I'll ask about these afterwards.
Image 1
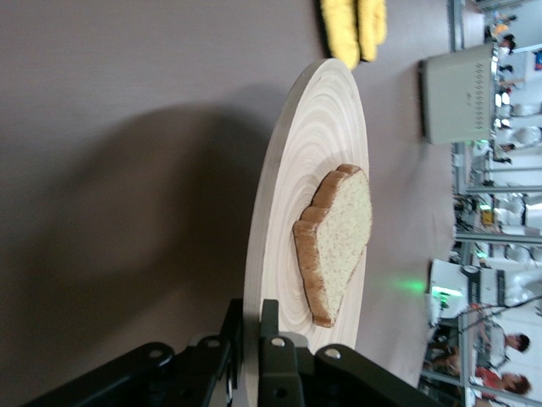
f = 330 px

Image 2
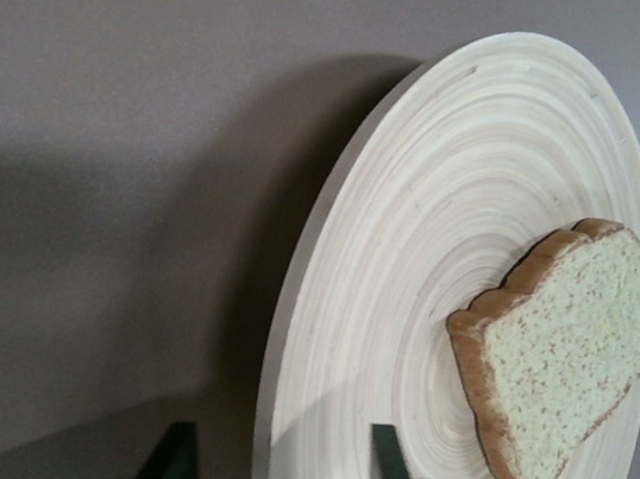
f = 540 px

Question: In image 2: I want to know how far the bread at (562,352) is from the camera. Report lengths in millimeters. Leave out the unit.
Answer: 279

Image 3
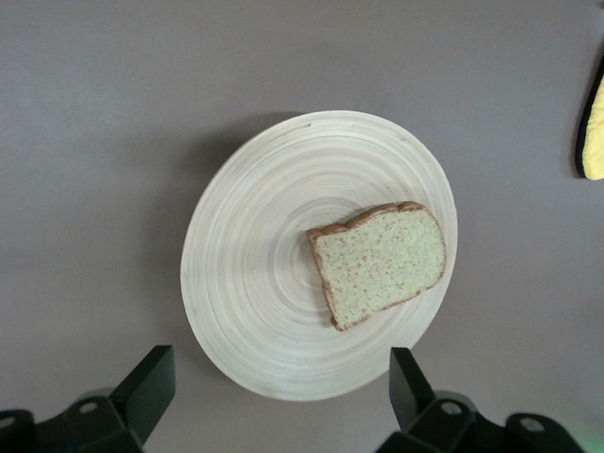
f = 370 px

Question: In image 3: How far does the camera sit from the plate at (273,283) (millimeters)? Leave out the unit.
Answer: 383

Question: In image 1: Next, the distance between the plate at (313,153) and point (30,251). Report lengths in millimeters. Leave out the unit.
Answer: 192

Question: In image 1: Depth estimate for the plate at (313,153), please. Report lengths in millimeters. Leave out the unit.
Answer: 260

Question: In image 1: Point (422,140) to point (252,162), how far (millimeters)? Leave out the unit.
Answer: 811

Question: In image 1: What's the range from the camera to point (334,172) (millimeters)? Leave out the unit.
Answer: 297

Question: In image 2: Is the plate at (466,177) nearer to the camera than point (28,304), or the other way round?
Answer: point (28,304)

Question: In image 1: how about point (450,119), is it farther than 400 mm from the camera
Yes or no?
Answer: yes

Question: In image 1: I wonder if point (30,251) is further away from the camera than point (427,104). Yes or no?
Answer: no

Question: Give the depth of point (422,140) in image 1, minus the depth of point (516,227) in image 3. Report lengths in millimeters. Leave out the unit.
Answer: 441

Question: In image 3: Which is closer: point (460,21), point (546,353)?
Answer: point (460,21)

